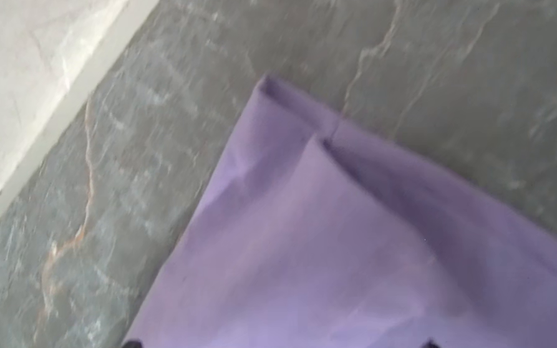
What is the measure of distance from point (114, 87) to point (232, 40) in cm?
7.1

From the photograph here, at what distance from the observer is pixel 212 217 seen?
0.520 ft

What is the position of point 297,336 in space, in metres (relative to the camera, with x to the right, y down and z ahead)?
(0.006, 0.046, 0.137)

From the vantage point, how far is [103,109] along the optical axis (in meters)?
0.195

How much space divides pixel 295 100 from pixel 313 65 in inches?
0.49

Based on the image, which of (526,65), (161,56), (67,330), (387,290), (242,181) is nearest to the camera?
(526,65)

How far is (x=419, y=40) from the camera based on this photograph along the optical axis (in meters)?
0.113

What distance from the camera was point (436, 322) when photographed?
11.7 centimetres

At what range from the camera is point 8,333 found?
25.3 cm

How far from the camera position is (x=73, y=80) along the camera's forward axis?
23.8cm

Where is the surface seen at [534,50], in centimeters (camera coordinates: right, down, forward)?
(6.2, -2.8, 9.9)

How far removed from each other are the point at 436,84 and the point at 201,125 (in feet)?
0.289

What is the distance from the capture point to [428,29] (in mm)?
112

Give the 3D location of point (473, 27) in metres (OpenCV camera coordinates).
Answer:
(0.051, -0.036, 0.106)

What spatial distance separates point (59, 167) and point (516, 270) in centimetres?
20.6

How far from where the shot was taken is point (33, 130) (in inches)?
10.12

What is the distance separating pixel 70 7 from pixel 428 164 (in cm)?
17.9

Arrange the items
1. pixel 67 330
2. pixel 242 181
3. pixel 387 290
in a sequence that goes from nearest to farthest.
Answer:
pixel 387 290
pixel 242 181
pixel 67 330

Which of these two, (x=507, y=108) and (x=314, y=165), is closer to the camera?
(x=507, y=108)

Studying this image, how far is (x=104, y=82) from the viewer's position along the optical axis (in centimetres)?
19.3

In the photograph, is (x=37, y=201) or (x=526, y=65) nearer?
(x=526, y=65)

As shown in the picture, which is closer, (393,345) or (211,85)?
(393,345)

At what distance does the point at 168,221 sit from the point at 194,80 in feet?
0.180
